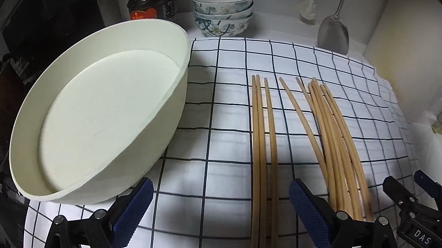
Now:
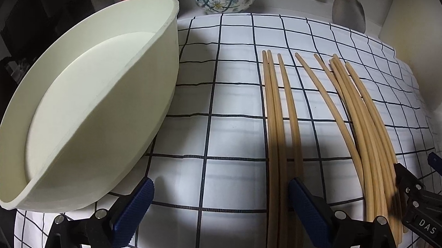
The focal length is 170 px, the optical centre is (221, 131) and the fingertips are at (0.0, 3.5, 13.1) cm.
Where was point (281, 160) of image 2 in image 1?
[262, 163]
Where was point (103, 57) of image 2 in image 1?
[117, 70]
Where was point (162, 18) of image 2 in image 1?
[175, 48]
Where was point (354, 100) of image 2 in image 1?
[325, 117]
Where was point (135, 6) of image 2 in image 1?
[146, 27]
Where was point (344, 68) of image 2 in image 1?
[319, 89]
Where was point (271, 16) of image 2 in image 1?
[262, 41]
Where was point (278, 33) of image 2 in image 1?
[266, 58]
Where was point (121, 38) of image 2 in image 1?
[132, 54]
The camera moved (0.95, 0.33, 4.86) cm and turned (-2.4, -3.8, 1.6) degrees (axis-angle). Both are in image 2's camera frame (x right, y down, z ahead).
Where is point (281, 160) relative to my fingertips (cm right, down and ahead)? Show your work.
In image 1: (262, 163)
Lens distortion: small
With the camera's turn undone = (262, 163) rotated by (2.4, 3.8, -1.6) degrees = (275, 155)
Disparity in x = 275 − 281 = -6 px, too small to triangulate
Depth by eye ≈ 12.4 cm
Right of the camera ≈ 4.6 cm
Down from the camera ≈ 2.2 cm
From the fingertips = (right, down, depth) − fingertips = (4.6, 2.2, 12.4) − (0.0, 3.5, 13.1) = (4.6, -1.3, -0.7) cm
Between the fingers? maybe
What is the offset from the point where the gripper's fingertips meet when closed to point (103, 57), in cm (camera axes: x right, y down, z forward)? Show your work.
In image 1: (117, 70)
Lens distortion: too large to triangulate
Depth by eye ≈ 17.7 cm
Right of the camera ≈ -16.3 cm
Down from the camera ≈ -10.3 cm
From the fingertips = (right, down, depth) − fingertips = (-16.3, -10.3, 17.7) − (0.0, 3.5, 13.1) = (-16.3, -13.8, 4.6) cm
Between the fingers? no
